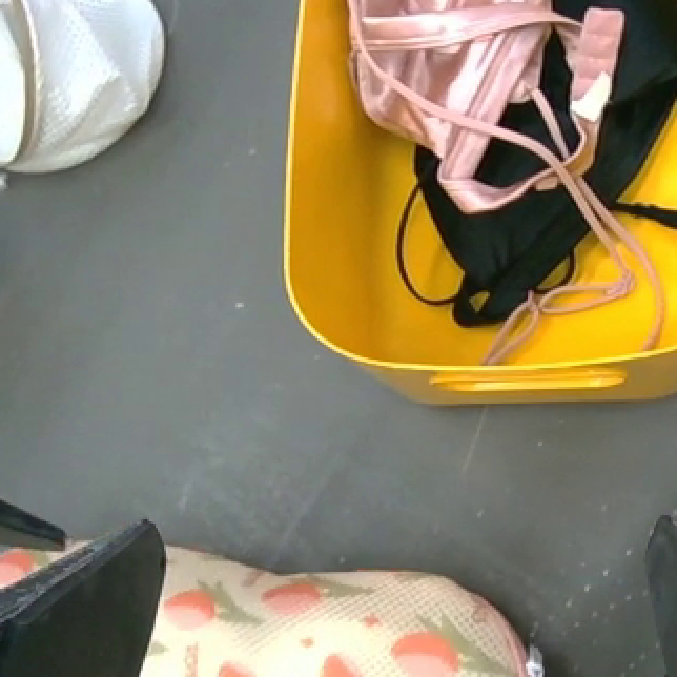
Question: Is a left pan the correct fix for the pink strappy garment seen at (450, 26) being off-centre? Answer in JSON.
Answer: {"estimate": "no"}

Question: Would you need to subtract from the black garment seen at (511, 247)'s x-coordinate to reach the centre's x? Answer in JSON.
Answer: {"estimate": "yes"}

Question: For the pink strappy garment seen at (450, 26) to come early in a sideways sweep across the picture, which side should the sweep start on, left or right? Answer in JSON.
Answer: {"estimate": "right"}

